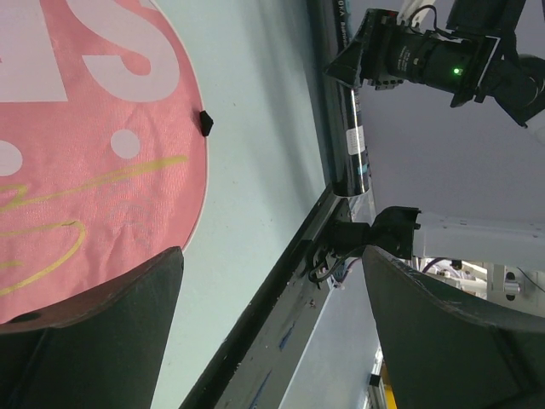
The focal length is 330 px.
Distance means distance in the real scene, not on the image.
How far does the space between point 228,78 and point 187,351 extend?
0.928 feet

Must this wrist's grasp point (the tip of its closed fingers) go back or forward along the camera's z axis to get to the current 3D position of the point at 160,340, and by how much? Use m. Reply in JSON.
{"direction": "back", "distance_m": 0.030}

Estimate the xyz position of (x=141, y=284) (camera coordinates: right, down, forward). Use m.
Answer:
(-0.041, 0.024, 0.102)

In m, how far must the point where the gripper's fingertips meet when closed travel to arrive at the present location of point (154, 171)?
0.140

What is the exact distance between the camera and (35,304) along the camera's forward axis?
0.185 m

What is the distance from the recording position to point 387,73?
1.515 feet

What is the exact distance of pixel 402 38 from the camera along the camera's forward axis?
1.402 feet

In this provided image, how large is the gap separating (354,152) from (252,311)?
31.1 cm

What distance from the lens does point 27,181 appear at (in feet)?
0.595

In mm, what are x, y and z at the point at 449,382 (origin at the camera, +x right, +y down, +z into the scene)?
(40, 40, 76)

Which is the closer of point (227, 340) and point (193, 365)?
point (193, 365)

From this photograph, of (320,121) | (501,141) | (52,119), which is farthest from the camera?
(501,141)

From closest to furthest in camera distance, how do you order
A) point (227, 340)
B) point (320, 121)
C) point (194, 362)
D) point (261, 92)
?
point (194, 362)
point (227, 340)
point (261, 92)
point (320, 121)

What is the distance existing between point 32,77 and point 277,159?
30.4 cm

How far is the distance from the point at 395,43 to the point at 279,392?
1.611 ft

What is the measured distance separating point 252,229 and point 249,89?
16.9 cm

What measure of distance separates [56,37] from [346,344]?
0.688 metres

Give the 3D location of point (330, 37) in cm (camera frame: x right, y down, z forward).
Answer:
(8.9, -27.1, 53.0)

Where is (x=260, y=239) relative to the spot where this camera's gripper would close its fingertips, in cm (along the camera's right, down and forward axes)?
(-1.7, 2.2, 27.0)

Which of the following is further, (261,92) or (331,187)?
(331,187)

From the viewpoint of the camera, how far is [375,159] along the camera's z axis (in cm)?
82.8

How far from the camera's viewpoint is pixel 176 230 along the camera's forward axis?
10.50 inches

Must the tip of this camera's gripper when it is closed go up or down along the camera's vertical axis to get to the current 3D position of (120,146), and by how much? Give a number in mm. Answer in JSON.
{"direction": "up", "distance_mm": 59}

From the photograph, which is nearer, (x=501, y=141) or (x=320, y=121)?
(x=320, y=121)

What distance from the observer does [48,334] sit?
61 millimetres

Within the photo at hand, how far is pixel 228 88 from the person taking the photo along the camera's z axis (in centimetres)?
36.4

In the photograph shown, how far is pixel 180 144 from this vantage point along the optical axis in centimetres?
26.9
